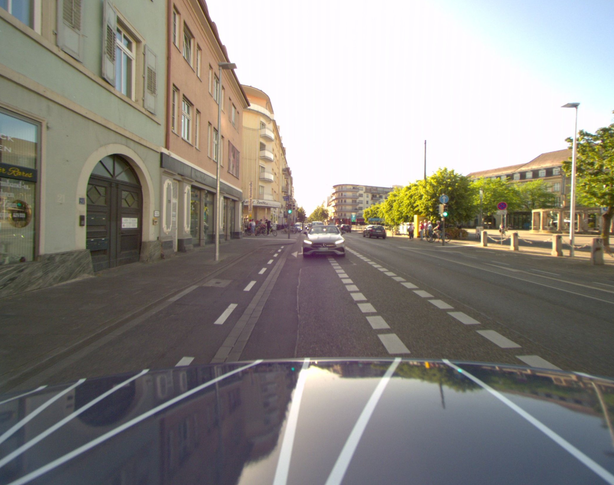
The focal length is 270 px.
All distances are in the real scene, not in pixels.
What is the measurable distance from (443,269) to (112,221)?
34.7 ft

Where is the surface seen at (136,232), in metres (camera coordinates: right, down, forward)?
(-5.57, -0.35, 8.80)

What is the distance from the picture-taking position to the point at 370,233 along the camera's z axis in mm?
27313

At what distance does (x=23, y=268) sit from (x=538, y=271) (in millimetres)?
15604

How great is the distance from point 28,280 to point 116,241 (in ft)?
9.38

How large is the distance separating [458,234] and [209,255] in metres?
24.1

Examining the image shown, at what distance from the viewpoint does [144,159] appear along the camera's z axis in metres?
8.45

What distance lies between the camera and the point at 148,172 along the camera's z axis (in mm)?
8803

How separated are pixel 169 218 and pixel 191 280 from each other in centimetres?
383

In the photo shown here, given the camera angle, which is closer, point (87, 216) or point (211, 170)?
point (87, 216)

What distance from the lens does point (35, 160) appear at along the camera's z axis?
509 centimetres

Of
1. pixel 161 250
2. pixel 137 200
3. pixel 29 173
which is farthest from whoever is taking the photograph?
pixel 161 250

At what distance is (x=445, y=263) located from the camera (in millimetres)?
11316

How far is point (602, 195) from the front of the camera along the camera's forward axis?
1482cm

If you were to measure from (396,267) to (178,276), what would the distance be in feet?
23.6

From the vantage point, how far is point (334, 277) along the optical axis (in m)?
8.26

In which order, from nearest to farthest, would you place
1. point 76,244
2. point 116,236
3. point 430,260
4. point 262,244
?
point 76,244, point 116,236, point 430,260, point 262,244

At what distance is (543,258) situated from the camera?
1370cm

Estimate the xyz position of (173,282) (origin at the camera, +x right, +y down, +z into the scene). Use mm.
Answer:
(-3408, 1005, 6994)

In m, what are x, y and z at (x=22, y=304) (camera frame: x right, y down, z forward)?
(-5.07, 1.10, 4.90)

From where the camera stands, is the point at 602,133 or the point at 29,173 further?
the point at 602,133

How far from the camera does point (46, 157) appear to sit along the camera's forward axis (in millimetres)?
5329

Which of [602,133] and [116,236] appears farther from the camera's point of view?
[602,133]
